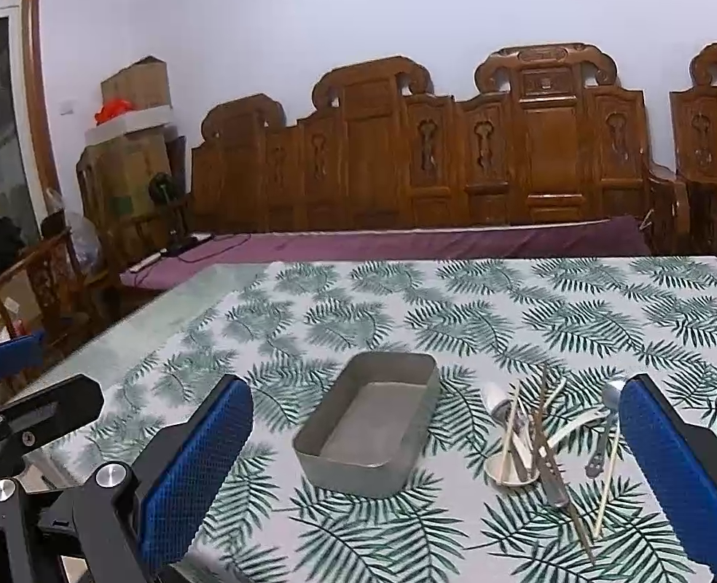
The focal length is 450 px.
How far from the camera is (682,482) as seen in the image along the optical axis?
7.3cm

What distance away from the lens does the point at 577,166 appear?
1.388 metres

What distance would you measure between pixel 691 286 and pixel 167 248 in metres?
2.082

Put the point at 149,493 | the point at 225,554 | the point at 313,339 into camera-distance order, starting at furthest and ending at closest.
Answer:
the point at 313,339, the point at 225,554, the point at 149,493

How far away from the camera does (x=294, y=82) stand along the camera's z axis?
1858 millimetres

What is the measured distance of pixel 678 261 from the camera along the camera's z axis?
767mm

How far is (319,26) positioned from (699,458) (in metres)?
2.023

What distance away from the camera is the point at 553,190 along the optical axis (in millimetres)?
1444

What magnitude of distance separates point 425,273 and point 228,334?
1.449 feet

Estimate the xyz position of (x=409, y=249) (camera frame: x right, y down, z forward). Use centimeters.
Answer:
(17.0, -13.9, 148.6)

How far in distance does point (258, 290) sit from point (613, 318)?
785 millimetres

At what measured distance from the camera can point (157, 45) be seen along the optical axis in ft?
7.004

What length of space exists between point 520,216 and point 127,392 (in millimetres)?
1348

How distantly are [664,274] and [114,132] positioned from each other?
92.19 inches

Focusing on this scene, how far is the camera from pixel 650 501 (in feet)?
1.109

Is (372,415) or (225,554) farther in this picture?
(372,415)

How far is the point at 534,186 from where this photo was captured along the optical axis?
1.472m

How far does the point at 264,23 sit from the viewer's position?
5.924 feet

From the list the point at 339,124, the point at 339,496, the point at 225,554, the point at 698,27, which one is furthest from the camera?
the point at 339,124

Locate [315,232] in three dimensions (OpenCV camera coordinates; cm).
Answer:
(-18.3, -24.8, 189.1)

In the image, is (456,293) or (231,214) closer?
(456,293)

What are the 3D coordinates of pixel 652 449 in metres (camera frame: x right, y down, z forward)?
(0.071, 0.042, 0.089)

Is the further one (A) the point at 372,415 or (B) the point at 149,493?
(A) the point at 372,415
